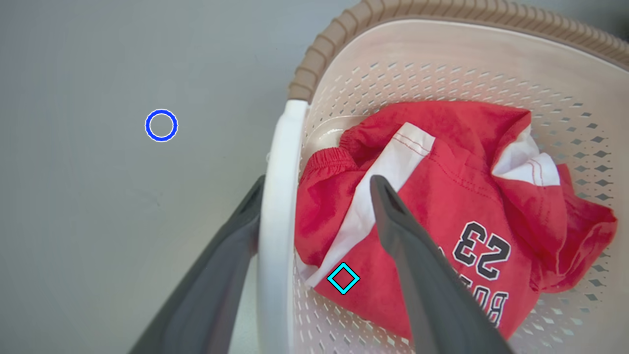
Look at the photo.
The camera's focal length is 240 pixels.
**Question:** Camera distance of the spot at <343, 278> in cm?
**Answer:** Its depth is about 16.7 centimeters.

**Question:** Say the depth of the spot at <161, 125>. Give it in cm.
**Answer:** About 23.9 centimeters from the camera.

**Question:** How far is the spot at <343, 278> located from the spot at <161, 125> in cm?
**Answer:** Close to 22.3 centimeters.

